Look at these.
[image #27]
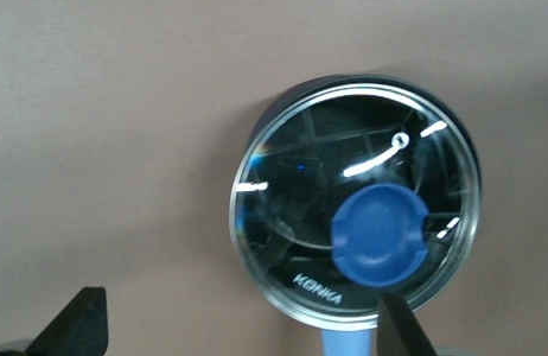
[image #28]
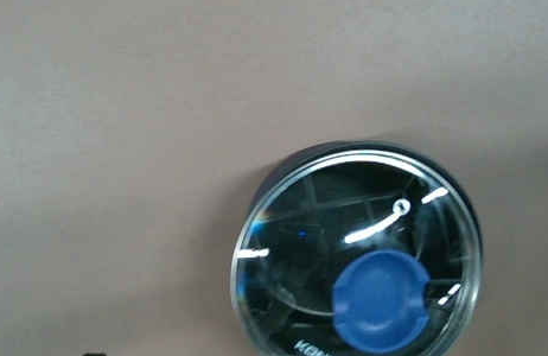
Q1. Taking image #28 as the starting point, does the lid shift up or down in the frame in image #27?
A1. up

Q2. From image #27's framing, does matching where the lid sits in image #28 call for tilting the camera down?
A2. no

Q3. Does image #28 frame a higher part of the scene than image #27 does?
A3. yes

